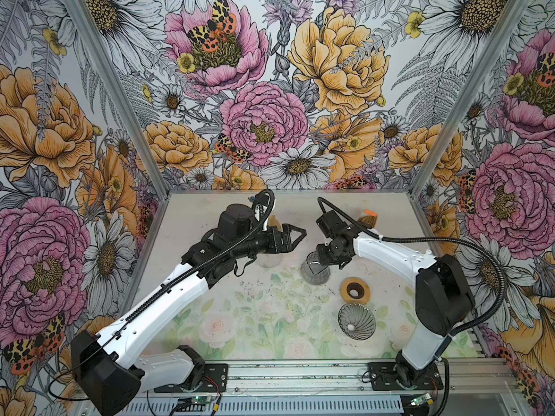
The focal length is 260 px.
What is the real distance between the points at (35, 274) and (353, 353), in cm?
86.3
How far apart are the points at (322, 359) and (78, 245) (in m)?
0.783
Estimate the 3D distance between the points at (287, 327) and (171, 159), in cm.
83.9
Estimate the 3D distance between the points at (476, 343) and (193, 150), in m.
1.235
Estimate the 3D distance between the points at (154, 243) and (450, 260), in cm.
99.7
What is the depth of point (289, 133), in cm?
105.7
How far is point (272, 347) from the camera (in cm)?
80.7
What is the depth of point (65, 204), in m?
0.700
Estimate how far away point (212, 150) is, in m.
1.117
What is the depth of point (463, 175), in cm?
96.9
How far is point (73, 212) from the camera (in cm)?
72.5
